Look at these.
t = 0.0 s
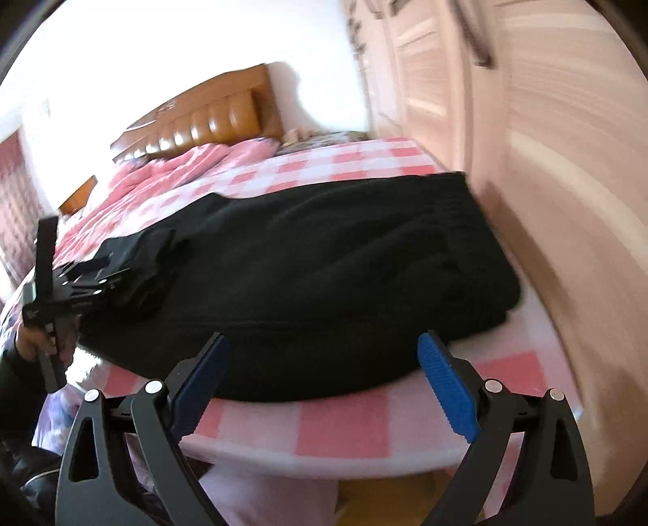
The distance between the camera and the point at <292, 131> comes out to 158 cm.
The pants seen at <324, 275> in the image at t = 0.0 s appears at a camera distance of 19 cm.
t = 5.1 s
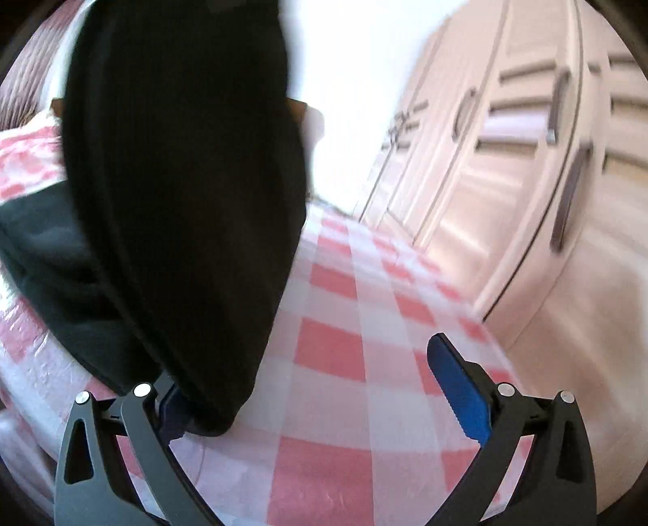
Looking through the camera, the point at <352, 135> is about 160 cm away.
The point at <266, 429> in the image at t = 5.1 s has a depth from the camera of 12 cm.
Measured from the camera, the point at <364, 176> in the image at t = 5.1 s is 173 cm away.
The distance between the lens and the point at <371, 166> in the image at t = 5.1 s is 166 cm.
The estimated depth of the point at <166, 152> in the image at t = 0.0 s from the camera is 155 cm.
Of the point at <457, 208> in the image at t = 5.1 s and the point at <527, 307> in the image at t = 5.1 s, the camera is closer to the point at <527, 307> in the image at t = 5.1 s.
